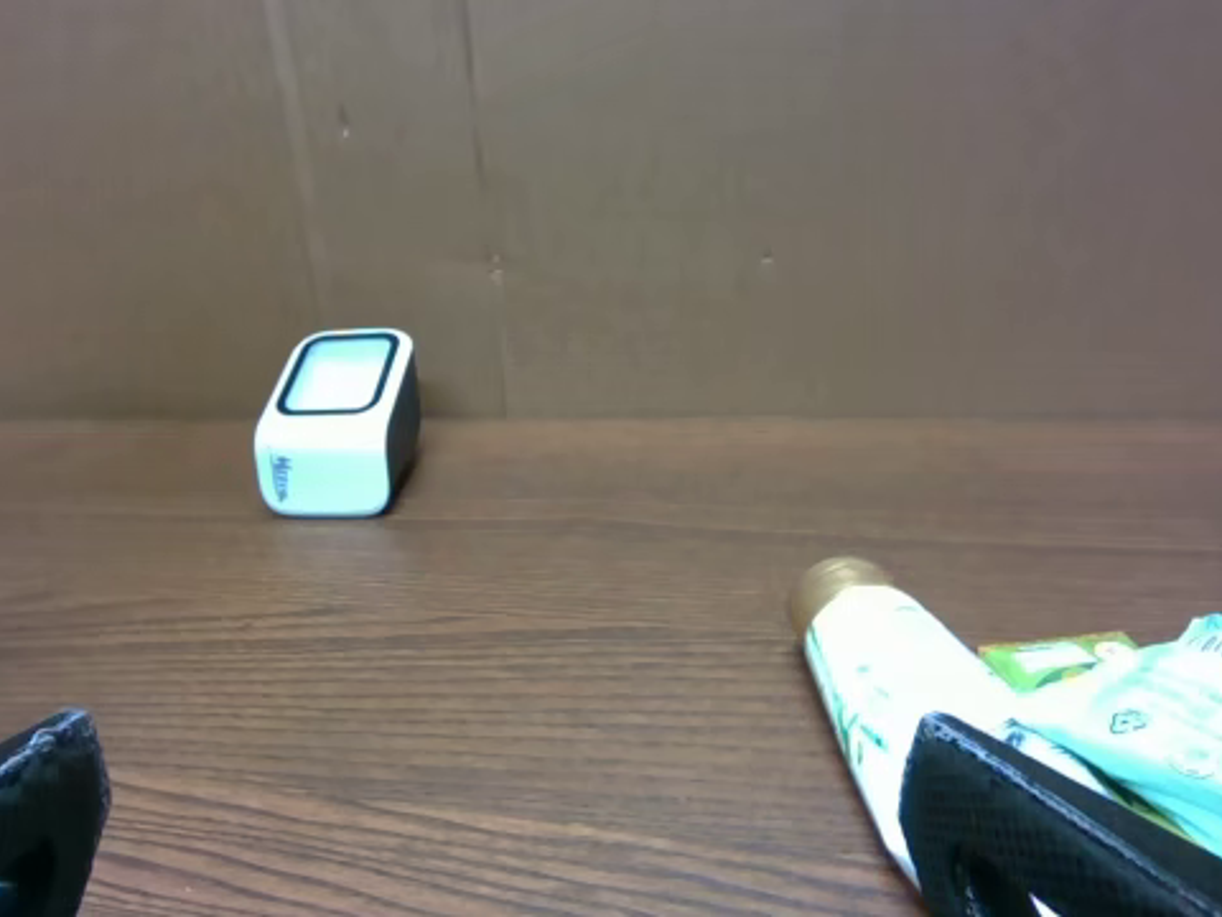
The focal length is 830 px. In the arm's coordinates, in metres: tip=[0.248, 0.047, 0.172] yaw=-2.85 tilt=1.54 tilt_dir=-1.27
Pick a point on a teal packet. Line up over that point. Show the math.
Teal packet: pixel (1195, 714)
Where the gripper would land: below the picture
Gap right in the picture ≈ 0.190 m
Gap up in the picture ≈ 0.112 m
Picture right, in the arm's axes = (cos(yaw), sin(yaw)) = (cos(-2.85), sin(-2.85)) = (-0.958, -0.287)
Picture up, in the arm's axes = (-sin(yaw), cos(yaw)) = (0.287, -0.958)
Move = gap right × picture right + gap up × picture up = 0.190 × (-0.958, -0.287) + 0.112 × (0.287, -0.958) = (-0.150, -0.162) m
New position = tip + move = (0.248, 0.047) + (-0.150, -0.162) = (0.098, -0.115) m
Length of the move = √((-0.150)² + (-0.162)²) = 0.221 m
Already lined up (within 0.02 m)? 0.221 ≥ 0.02, so no
